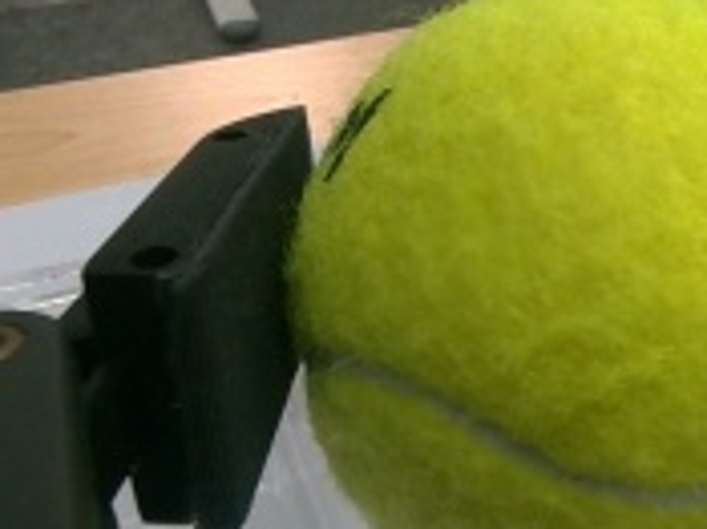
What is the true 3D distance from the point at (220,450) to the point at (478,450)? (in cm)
2.4
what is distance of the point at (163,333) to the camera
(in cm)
8.1
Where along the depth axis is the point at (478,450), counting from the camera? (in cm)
7.9
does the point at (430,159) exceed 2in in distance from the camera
Yes
